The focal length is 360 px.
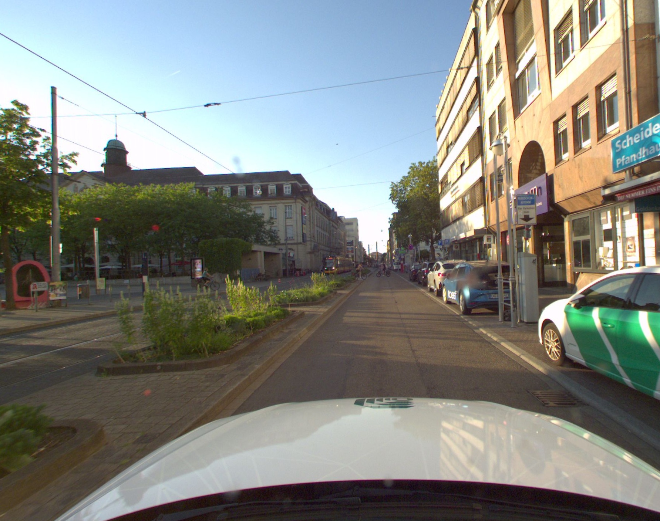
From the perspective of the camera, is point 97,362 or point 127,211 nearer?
point 97,362

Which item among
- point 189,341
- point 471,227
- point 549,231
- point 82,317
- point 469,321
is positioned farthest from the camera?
point 471,227

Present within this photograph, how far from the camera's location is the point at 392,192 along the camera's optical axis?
191 ft

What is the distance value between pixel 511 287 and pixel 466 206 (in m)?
21.9

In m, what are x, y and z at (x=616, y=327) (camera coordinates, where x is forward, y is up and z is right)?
(3.37, -0.69, 3.01)

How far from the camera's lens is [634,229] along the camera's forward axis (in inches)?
377

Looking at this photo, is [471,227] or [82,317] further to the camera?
[471,227]

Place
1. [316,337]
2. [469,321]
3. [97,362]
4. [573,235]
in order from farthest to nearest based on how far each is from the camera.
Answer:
[573,235]
[469,321]
[316,337]
[97,362]

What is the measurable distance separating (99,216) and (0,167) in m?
28.8

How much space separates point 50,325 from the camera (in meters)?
12.6

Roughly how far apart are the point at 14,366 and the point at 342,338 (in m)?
5.68

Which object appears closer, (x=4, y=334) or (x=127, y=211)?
(x=4, y=334)

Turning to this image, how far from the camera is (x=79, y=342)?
913 cm

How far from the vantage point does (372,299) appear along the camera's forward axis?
15.6 meters

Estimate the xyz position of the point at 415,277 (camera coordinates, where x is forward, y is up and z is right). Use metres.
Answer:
(29.13, -1.36, 7.30)

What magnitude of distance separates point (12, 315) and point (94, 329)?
836 cm

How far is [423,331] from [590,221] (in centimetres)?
839

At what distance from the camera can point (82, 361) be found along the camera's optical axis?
7.16 m

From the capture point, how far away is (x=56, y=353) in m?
8.17

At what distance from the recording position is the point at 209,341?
603cm

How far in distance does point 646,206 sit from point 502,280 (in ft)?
12.8

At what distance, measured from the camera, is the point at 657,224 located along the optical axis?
8280 mm

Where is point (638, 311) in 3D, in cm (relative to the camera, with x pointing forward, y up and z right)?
(315, -50, 306)
